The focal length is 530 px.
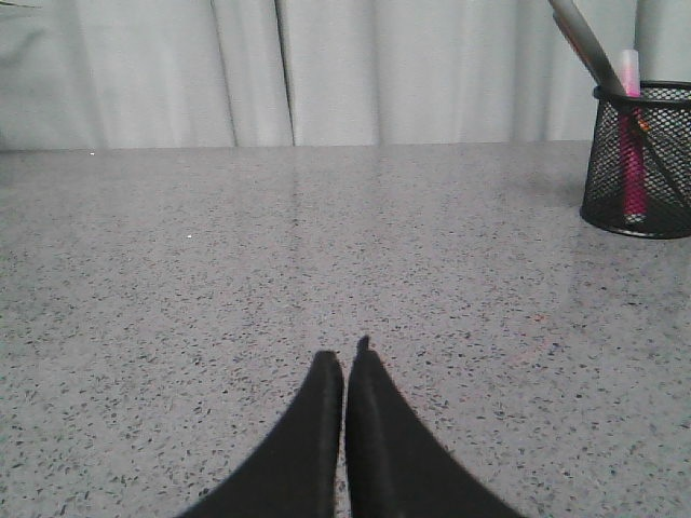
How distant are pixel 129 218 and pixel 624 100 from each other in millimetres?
379

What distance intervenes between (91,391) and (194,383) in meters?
0.05

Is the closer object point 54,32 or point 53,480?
point 53,480

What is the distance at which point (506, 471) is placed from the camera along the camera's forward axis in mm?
197

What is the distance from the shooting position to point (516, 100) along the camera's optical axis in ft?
2.04

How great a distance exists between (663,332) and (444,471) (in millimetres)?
250

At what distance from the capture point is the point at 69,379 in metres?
0.25

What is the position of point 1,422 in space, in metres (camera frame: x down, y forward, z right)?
(0.079, 0.228, -0.146)

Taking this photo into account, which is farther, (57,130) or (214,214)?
(57,130)

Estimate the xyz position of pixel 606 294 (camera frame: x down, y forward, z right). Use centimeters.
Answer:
(3.3, 30.9, 15.0)

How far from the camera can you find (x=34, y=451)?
0.698 feet

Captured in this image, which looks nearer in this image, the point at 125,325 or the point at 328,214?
the point at 125,325

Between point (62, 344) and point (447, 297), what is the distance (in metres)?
0.21

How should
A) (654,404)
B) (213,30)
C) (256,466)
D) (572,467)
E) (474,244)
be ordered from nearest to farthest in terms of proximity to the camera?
(256,466) < (572,467) < (654,404) < (474,244) < (213,30)

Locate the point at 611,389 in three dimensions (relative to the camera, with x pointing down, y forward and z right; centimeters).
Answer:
(6.6, 23.5, 11.6)

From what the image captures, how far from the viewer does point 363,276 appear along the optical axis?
0.34 meters

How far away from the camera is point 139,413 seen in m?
0.23

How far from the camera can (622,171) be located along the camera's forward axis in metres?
0.37

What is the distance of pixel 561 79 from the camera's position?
60.6 centimetres

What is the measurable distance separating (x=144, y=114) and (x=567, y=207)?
47.9cm

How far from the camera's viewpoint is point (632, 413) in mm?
221

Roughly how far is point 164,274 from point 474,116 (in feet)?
1.36

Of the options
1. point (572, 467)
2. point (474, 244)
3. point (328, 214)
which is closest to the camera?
point (572, 467)
